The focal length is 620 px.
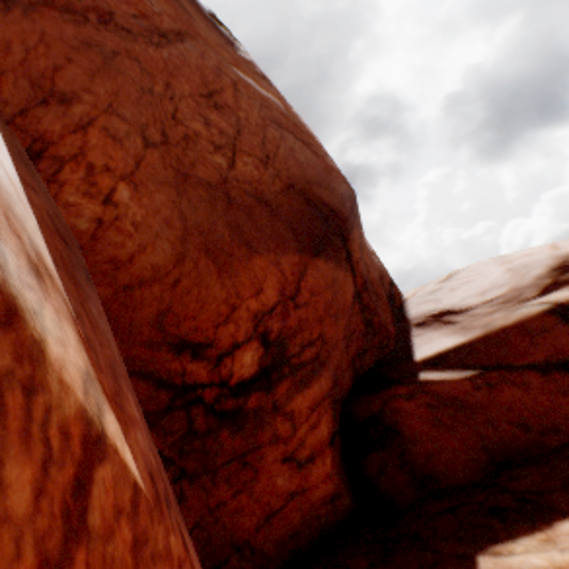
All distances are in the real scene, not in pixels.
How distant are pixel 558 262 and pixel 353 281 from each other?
509cm

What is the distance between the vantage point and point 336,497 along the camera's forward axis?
33.5 feet

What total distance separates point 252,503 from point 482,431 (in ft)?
12.8

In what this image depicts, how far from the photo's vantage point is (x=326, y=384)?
10.2 meters

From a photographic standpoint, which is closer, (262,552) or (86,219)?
(86,219)

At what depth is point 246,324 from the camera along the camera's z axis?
28.9ft

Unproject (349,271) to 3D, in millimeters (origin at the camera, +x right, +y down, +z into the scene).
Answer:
(1027, -258, 11503)

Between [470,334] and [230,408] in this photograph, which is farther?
[470,334]

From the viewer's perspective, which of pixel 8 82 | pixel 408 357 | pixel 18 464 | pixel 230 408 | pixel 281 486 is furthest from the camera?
pixel 408 357

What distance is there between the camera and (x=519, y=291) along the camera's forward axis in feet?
45.4

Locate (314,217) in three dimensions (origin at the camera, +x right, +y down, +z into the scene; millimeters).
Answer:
(407, -1158, 10776)

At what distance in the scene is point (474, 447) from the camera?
423 inches

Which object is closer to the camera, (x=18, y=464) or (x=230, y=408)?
(x=18, y=464)

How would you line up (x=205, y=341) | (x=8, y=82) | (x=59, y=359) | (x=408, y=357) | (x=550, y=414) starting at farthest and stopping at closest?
(x=408, y=357) > (x=550, y=414) > (x=205, y=341) > (x=8, y=82) > (x=59, y=359)

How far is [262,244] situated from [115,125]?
2852 mm

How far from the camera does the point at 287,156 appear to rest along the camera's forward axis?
10929 mm

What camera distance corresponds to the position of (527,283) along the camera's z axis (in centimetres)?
1403

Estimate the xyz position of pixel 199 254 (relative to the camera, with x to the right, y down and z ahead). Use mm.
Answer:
(-1191, -423, 8344)

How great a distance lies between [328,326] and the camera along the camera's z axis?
1039cm

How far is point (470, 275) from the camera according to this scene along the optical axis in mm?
15501

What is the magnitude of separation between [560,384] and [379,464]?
3207mm

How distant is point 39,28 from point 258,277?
4.58 metres

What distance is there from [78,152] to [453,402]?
23.8ft
